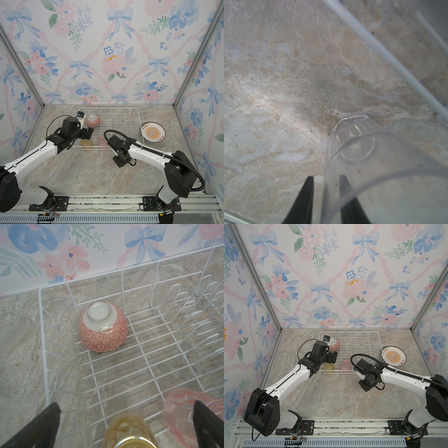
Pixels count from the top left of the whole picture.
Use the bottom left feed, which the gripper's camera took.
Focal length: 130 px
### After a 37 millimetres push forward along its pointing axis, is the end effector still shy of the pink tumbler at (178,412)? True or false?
true

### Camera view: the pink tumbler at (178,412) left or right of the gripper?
right

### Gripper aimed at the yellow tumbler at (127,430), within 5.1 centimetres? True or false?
false

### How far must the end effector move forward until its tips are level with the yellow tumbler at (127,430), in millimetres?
32 millimetres

